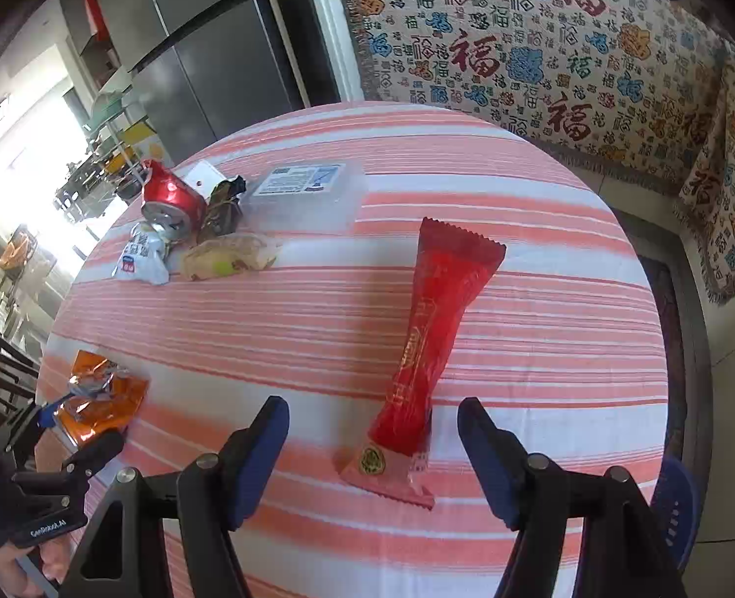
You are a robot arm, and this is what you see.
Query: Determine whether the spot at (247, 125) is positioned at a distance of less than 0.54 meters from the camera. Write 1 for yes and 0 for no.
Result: 0
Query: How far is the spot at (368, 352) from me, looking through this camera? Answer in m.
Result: 0.157 meters
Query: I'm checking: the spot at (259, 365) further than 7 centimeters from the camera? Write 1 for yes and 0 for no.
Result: 1
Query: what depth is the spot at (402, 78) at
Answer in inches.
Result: 24.6 inches
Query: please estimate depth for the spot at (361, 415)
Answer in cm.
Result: 13.9 centimeters
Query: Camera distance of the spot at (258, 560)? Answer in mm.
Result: 100 millimeters
